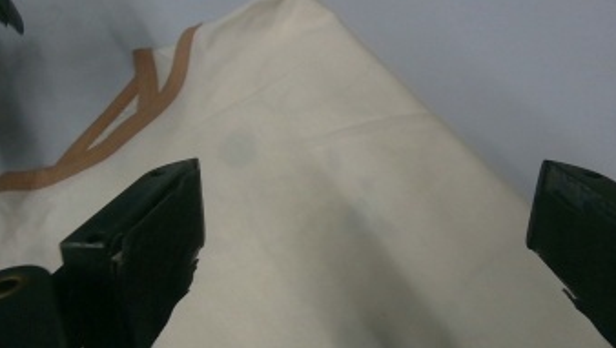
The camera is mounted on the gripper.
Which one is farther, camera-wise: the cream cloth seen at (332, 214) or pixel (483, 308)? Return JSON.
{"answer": "cream cloth seen at (332, 214)"}
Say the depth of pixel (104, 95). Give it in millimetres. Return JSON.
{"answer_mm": 240}
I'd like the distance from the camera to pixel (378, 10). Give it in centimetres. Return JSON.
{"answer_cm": 23.4}
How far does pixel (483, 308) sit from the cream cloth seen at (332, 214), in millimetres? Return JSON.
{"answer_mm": 72}
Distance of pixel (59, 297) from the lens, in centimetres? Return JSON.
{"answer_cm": 6.4}
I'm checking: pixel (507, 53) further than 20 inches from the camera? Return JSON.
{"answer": false}
